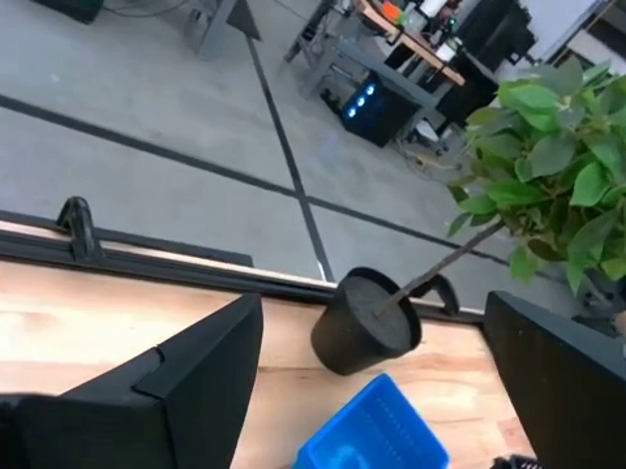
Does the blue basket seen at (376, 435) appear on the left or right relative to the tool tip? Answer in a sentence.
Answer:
Compared with the jaws, the blue basket seen at (376, 435) is off to the right.
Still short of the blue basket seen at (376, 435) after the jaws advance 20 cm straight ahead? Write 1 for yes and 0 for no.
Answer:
1
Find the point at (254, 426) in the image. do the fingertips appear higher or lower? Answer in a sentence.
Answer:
The fingertips are higher in the image.
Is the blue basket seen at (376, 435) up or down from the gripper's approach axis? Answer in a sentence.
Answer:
In the tool frame, pointing straight at the blue basket seen at (376, 435) requires the gripper to move down.
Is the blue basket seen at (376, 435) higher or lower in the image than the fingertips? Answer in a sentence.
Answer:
In the image, the blue basket seen at (376, 435) appears lower than the fingertips.
